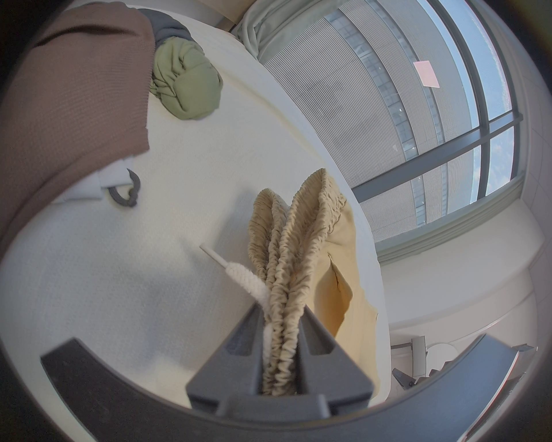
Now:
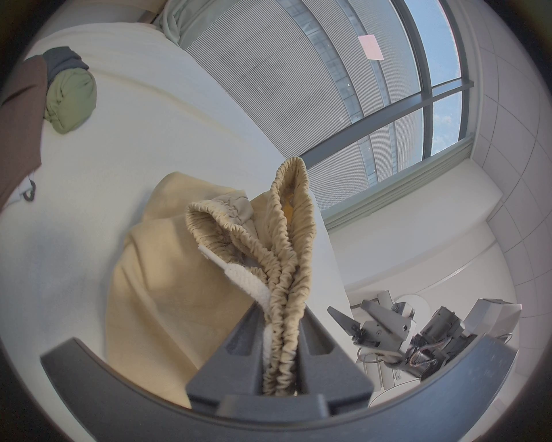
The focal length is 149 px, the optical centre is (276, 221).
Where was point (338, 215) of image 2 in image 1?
[389, 249]
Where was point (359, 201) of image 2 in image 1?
[413, 238]
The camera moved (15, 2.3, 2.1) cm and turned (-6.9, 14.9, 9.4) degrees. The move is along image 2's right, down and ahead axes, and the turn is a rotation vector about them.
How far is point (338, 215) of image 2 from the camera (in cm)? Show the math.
Match in image 1: (389, 249)
Lens distortion: too large to triangulate
Depth by eye ~ 170.7 cm
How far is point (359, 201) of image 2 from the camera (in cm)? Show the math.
Match in image 1: (413, 238)
Lens distortion: too large to triangulate
Depth by eye ~ 155.7 cm
